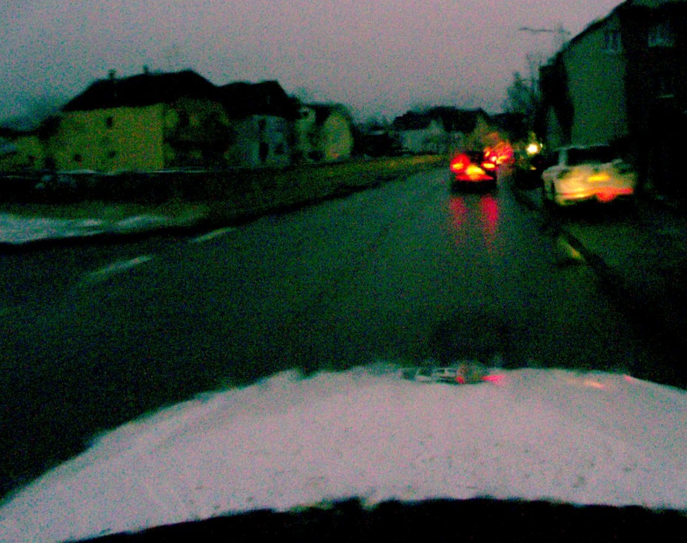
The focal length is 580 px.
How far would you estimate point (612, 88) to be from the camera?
29334 millimetres

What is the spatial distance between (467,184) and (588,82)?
1376 centimetres

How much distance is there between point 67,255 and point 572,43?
29.0 metres

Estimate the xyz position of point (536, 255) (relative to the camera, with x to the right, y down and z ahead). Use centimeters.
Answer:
(286, -19, 838)

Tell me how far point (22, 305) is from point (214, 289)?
5.95ft

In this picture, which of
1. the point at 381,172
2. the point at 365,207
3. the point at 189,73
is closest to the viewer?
the point at 365,207

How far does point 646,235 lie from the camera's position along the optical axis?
912 centimetres

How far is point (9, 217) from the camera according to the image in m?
13.5

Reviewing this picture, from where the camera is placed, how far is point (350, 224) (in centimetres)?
1234

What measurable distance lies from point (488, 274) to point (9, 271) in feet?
20.2

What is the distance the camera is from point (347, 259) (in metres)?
8.54

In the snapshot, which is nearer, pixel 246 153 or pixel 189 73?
pixel 189 73

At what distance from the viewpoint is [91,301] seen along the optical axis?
6.66 meters

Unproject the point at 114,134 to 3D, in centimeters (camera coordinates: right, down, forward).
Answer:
(-2032, -1234, 5482)

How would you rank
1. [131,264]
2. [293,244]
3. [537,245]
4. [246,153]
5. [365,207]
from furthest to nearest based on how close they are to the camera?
[246,153], [365,207], [293,244], [537,245], [131,264]

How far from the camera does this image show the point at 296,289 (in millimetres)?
6808

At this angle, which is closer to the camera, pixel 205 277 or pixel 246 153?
pixel 205 277

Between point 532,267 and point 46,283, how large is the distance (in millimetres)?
6005

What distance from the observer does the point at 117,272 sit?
27.0ft

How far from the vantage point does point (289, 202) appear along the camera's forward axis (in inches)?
655

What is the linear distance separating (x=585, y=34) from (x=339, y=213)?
2319cm

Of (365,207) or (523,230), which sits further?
(365,207)

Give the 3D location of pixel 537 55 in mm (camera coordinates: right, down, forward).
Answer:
(8264, -8972, 22786)
